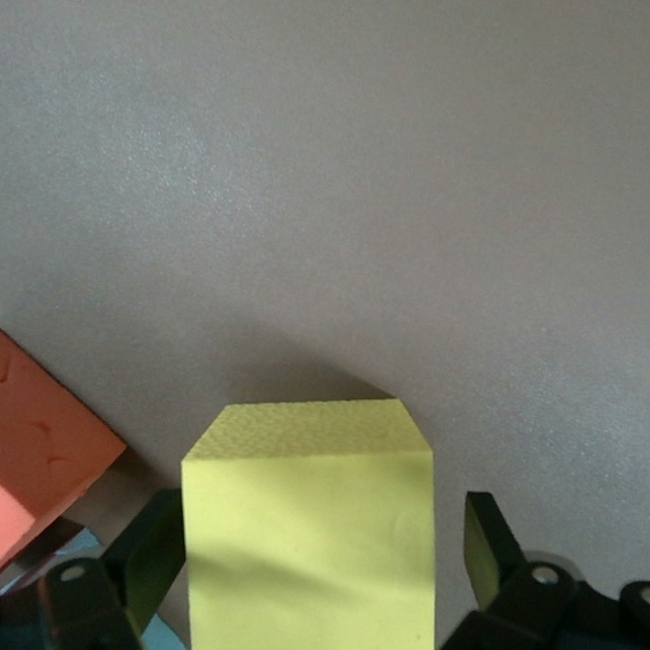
Question: Putting the orange block @ (15, 447) and the yellow block @ (309, 507) in a lunchbox without changing their sideways order in the image, on which side does the yellow block @ (309, 507) end up: right or left?
Answer: Right

Question: If you read the photo like a line of English text, does the orange block @ (15, 447) come before or after the middle?
Answer: Before

